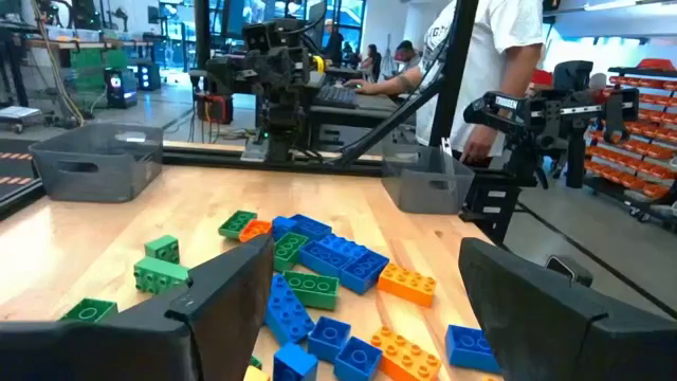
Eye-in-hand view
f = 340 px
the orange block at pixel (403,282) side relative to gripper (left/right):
Right.
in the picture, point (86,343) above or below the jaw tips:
Below.
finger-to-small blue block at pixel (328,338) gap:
9.5 in.
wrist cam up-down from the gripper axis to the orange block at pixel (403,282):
Down by 7.2 in.
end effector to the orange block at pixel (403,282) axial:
10.0 in.
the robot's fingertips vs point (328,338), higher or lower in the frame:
Higher.
